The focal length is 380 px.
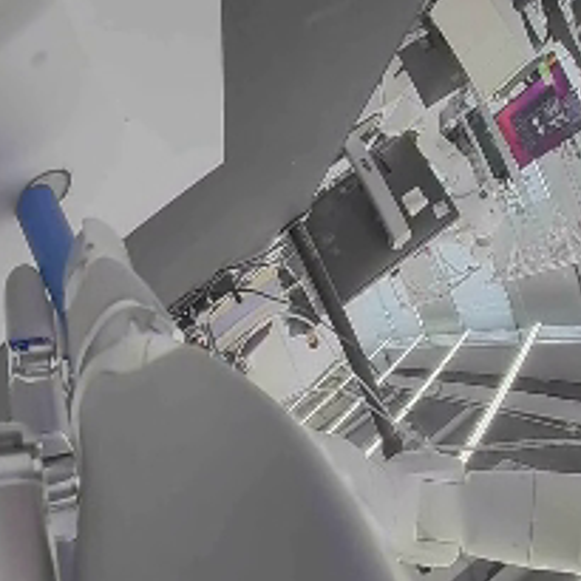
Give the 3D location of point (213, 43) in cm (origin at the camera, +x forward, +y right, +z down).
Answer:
(14.2, -2.5, -7.9)

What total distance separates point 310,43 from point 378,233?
1.204m

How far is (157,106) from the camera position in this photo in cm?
14.6

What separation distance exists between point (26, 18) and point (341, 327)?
1.887ft

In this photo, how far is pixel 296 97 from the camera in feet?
0.791

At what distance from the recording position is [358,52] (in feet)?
0.802

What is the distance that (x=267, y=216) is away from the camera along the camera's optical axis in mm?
477

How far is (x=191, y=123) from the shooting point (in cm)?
17.8

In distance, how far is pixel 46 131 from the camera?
0.106 meters

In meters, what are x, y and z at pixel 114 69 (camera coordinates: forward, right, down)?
(0.111, -0.053, -0.061)

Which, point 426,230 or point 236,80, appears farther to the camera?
point 426,230

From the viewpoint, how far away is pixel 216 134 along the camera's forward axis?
20.8 cm

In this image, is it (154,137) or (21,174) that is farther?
(154,137)

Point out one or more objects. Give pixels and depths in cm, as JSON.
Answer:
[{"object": "blue peg", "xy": [41, 225], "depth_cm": 11.2}]

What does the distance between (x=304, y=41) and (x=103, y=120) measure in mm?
112

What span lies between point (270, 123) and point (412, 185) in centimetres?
123.2

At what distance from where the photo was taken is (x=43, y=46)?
82 mm

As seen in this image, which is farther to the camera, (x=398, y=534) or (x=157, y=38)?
(x=398, y=534)
